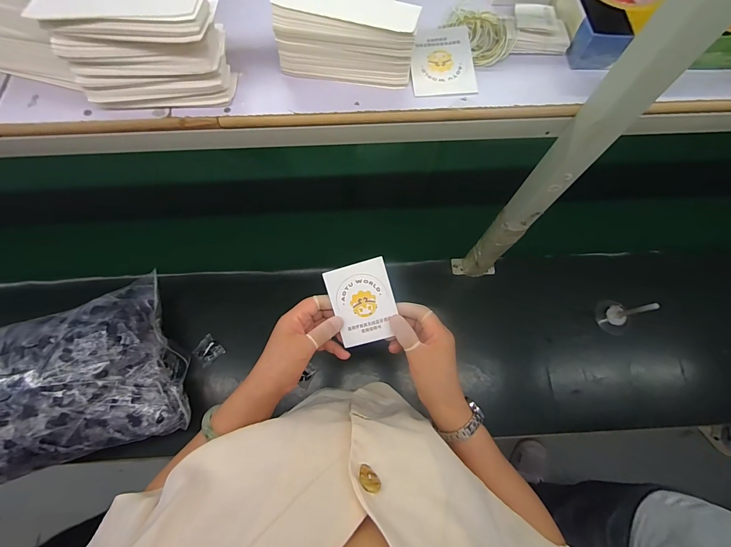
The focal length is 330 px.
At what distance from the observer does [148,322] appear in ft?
2.154

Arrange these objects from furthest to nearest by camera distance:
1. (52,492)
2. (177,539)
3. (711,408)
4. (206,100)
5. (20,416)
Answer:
(52,492) > (711,408) > (20,416) > (206,100) > (177,539)

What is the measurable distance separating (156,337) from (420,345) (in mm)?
564

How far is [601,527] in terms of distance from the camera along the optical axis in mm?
719

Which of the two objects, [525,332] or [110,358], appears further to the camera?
[525,332]

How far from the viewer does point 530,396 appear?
0.726 m

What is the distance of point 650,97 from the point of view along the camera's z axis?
1.021 ft

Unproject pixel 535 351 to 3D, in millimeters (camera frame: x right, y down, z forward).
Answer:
(381, 176, 734)

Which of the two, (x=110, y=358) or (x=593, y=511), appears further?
(x=593, y=511)

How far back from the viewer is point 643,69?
28.7cm

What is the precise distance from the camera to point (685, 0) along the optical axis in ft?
0.813

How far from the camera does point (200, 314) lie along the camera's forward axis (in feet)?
2.644

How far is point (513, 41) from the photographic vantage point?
0.377m

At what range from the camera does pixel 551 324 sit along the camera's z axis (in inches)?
28.41

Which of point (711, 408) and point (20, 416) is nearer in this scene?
point (20, 416)

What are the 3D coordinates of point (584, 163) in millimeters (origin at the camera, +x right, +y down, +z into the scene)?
(268, -135, 401)

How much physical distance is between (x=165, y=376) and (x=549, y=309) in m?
0.809

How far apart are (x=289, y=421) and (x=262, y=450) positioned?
2.07 inches

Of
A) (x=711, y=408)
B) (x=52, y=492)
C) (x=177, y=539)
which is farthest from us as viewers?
(x=52, y=492)

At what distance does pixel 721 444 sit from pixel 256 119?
1.850m

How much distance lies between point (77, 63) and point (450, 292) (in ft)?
2.772

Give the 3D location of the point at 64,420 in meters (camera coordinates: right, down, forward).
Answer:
(-0.504, 0.246, 0.548)

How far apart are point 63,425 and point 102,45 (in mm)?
589
